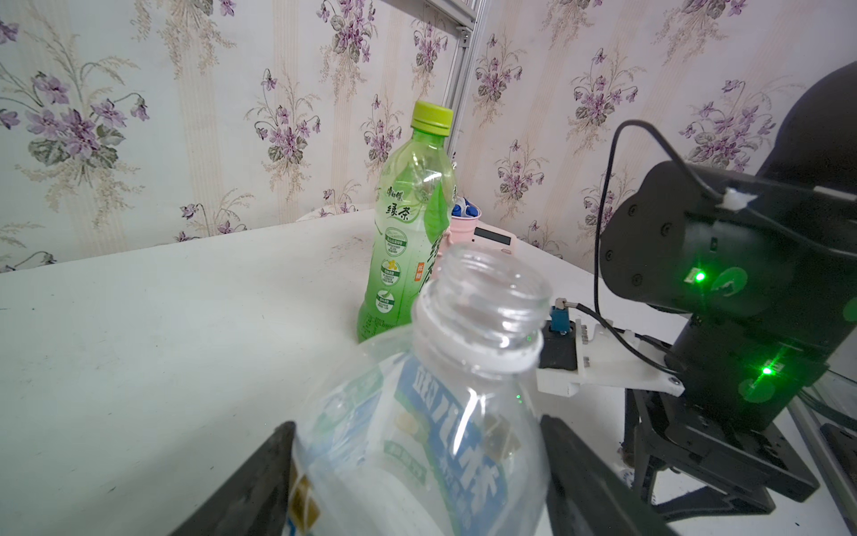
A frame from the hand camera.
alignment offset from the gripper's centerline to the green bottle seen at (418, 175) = 4 mm to the left and 42 mm up
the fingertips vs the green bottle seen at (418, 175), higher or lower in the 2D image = lower
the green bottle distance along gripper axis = 166 mm
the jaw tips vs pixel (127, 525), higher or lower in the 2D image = higher
